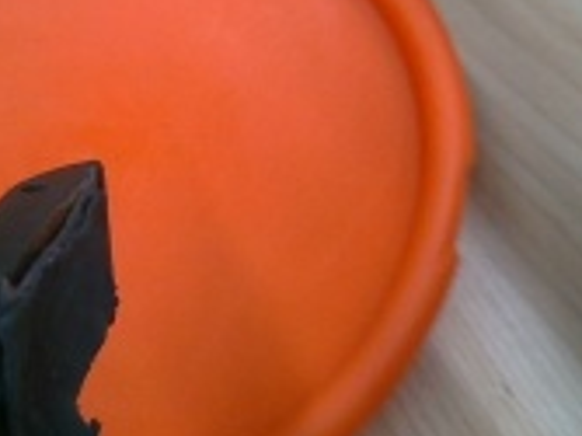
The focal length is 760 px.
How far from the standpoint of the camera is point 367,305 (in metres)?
0.14

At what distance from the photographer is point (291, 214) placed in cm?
14.5

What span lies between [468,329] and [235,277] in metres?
0.04

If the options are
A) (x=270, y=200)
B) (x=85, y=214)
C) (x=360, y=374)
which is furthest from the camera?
(x=270, y=200)

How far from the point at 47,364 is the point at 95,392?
0.178 feet

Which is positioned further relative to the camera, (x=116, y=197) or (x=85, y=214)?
(x=116, y=197)

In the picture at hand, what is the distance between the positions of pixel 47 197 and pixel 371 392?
0.202ft

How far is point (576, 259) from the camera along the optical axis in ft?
0.48

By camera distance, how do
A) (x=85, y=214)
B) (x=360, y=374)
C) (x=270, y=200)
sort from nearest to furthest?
(x=85, y=214), (x=360, y=374), (x=270, y=200)

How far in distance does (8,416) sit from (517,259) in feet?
0.34

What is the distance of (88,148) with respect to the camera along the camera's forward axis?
6.11 inches

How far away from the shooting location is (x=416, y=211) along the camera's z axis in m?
0.13

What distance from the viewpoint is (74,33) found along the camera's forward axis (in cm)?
16.4

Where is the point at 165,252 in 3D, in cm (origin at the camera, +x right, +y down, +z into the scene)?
(-2.4, 0.6, 14.6)

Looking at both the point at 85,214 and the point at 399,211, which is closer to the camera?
the point at 85,214

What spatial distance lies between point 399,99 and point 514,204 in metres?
0.03

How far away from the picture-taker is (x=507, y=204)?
0.494 feet

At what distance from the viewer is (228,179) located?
150mm

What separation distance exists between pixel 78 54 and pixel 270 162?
5.0 centimetres

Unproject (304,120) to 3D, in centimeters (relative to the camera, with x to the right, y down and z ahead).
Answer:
(0.3, -2.0, 15.1)

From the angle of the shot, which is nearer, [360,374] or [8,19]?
[360,374]

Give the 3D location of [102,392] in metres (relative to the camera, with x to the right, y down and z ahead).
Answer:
(-0.031, 0.029, 0.130)

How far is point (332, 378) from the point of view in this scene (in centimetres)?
12.6
